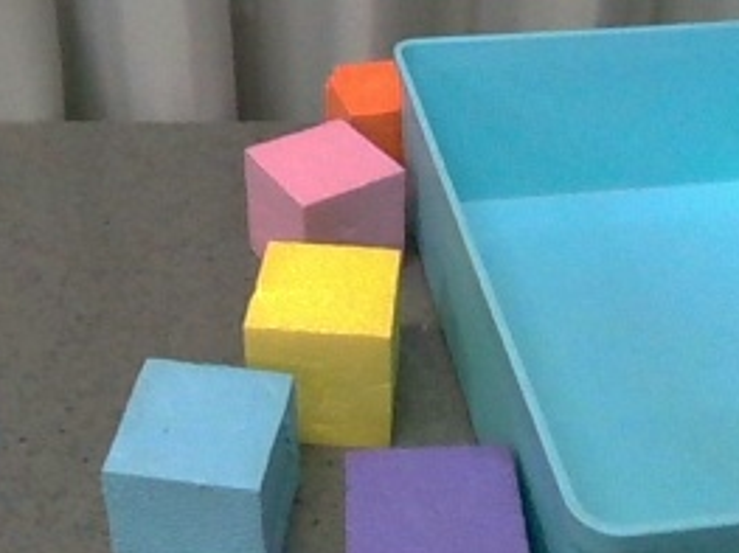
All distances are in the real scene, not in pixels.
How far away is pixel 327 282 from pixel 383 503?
11.6 cm

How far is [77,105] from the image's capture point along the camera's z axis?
74.5cm

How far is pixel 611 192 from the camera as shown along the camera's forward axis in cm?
64.4

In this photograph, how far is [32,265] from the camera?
1.923 ft

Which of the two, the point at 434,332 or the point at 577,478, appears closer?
the point at 577,478

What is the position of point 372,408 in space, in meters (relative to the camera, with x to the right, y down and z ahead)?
(0.001, 0.054, 0.473)

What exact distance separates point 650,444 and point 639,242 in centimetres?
14.8

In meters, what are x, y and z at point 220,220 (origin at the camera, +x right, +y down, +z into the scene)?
(-0.083, -0.032, 0.619)

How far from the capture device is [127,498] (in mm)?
404

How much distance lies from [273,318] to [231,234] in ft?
0.536

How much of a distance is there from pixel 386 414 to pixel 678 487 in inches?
4.77

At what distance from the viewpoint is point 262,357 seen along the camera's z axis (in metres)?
0.461

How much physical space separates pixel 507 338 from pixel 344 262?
0.109 meters

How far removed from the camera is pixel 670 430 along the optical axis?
1.614ft

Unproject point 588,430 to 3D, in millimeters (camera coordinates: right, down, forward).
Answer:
(93, 65, 492)

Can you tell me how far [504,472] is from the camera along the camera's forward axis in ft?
1.288

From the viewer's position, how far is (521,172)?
0.630 metres

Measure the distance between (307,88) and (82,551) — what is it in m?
0.393

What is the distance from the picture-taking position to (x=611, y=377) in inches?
20.43
